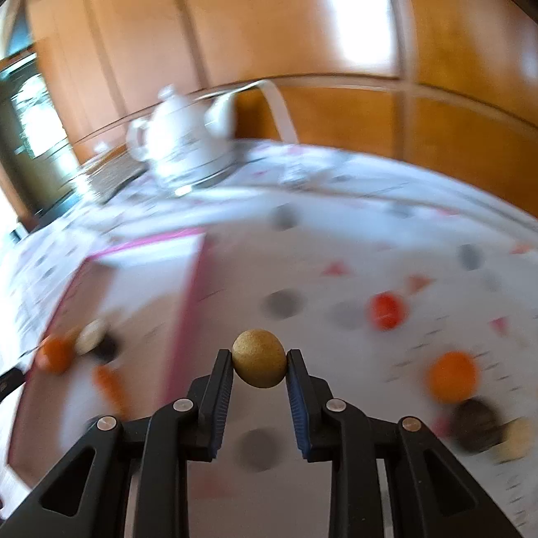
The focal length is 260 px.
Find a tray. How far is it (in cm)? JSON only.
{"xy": [140, 290], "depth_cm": 26.4}
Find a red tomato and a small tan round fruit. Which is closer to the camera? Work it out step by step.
Red tomato: at (387, 311), depth ≈ 17.8 cm
Small tan round fruit: at (258, 358), depth ≈ 10.0 cm
Depths: 10.0 < 17.8
Closer to the camera: small tan round fruit
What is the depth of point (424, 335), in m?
0.177
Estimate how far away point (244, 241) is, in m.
0.282
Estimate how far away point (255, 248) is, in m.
0.271
